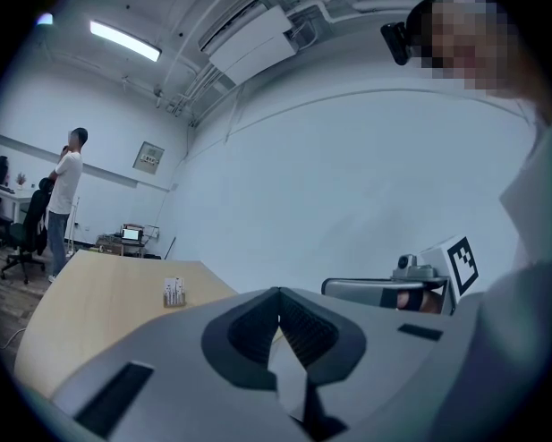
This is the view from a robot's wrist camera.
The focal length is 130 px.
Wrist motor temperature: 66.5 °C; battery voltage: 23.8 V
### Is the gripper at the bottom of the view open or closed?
Closed or nearly closed

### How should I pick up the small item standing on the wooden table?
Grip it gently by its sides and keep it upright so that nothing tips or falls out.

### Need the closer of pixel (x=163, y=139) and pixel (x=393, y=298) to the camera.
pixel (x=393, y=298)

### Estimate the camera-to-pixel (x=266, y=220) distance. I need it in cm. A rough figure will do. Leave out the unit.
79

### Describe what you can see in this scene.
This is a wide, fisheye view of a white-walled room with a light wooden table that has one small item standing on it. A person in a white T-shirt stands near an office chair on the left, and another person is close by on the right next to a device with a black-and-white marker. There is a bright ceiling light and a white unit mounted high up.

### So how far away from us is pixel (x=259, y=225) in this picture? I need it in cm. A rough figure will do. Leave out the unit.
81

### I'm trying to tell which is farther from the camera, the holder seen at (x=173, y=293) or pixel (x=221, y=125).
pixel (x=221, y=125)

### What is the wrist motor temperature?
66.5 °C

